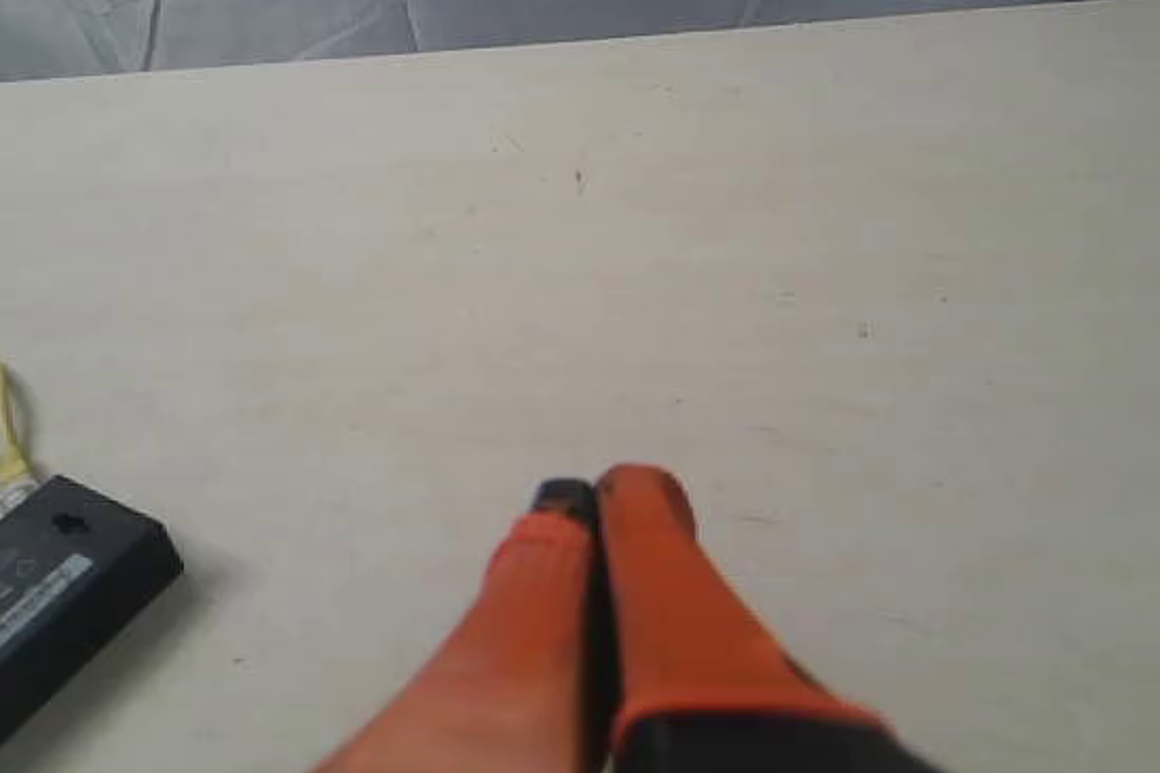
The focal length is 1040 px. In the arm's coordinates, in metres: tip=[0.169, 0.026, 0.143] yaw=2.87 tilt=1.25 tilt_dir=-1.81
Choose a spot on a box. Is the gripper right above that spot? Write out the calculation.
Box: at (32, 621)
Spot straight below the gripper: below the image
Error right in the image ≈ -0.181 m
Error up in the image ≈ 0.109 m
Image right, in the arm's axes = (cos(yaw), sin(yaw)) = (cos(2.87), sin(2.87)) = (-0.963, 0.268)
Image up, in the arm's axes = (-sin(yaw), cos(yaw)) = (-0.268, -0.963)
Move = error right × image right + error up × image up = -0.181 × (-0.963, 0.268) + 0.109 × (-0.268, -0.963) = (0.145, -0.153) m
New position = tip + move = (0.169, 0.026) + (0.145, -0.153) = (0.314, -0.127) m
Length of the move = √(0.145² + (-0.153)²) = 0.211 m
Lined up (within 0.02 m)? 0.211 ≥ 0.02, so no
